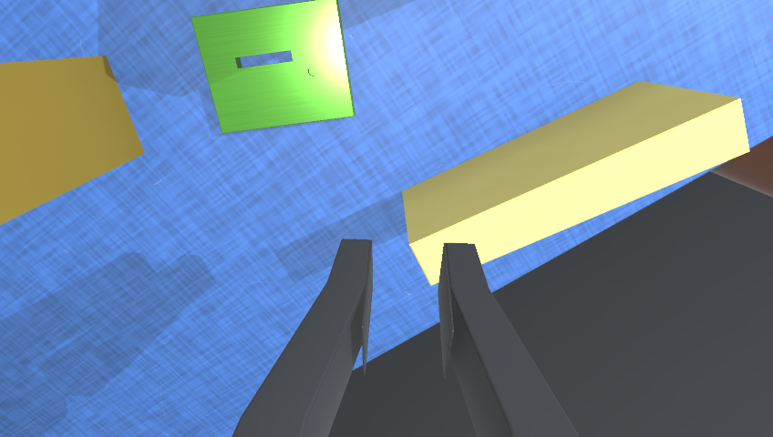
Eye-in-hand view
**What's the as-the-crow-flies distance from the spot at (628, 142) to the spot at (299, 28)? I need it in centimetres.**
17 centimetres

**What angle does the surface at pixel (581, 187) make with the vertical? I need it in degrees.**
90 degrees

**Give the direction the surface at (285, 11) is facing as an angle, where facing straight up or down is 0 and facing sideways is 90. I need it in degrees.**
0 degrees

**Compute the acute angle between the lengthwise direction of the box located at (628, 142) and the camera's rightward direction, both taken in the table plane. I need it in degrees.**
26 degrees

